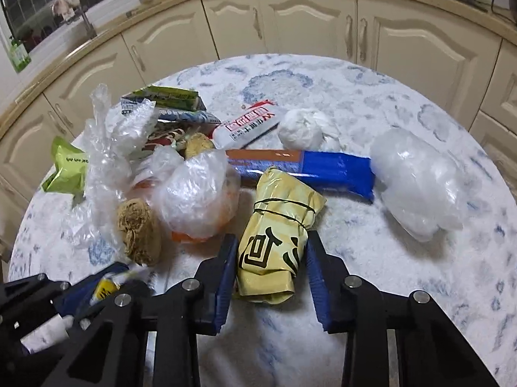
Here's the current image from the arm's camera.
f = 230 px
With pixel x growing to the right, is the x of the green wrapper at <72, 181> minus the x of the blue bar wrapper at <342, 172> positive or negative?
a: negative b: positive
a
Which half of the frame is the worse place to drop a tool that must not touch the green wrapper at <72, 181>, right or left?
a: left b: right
a
